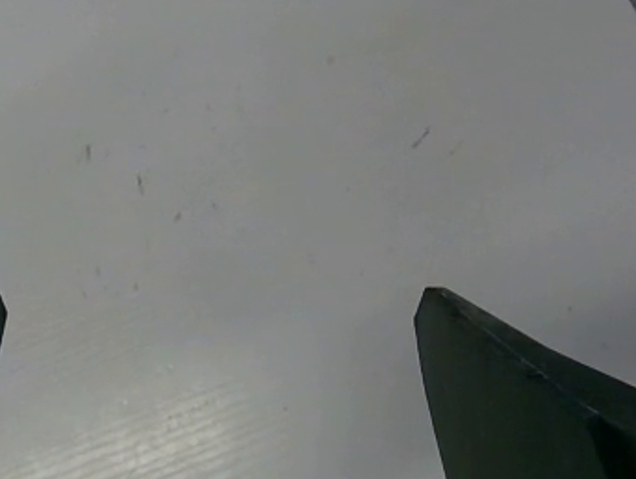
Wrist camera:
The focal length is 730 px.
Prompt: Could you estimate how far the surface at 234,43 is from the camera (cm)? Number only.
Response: 40

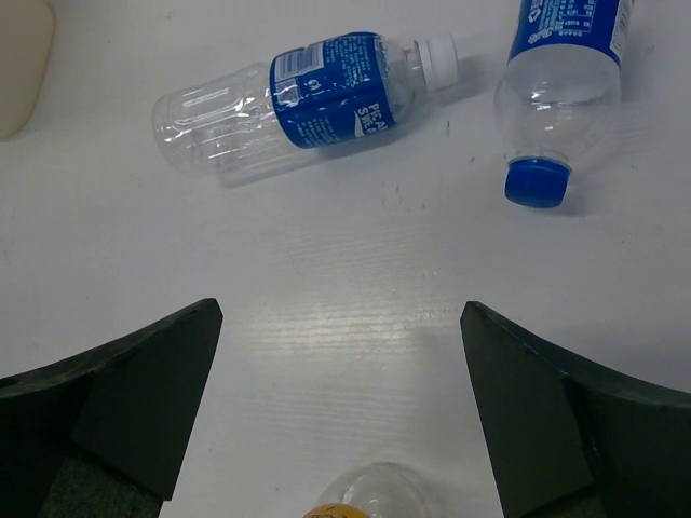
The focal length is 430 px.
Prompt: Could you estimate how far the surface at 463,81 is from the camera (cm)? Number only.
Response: 28

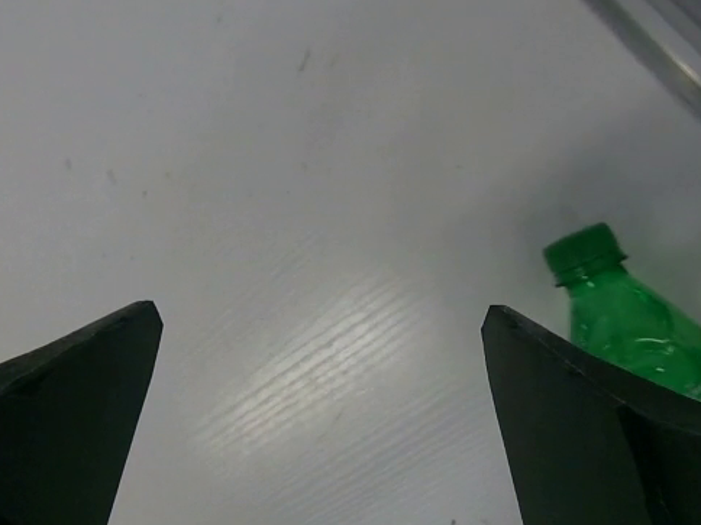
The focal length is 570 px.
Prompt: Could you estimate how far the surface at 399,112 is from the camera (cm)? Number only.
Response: 30

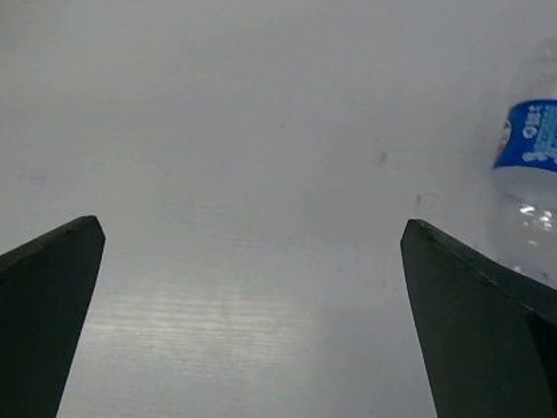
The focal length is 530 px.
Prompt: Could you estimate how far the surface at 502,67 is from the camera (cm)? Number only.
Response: 35

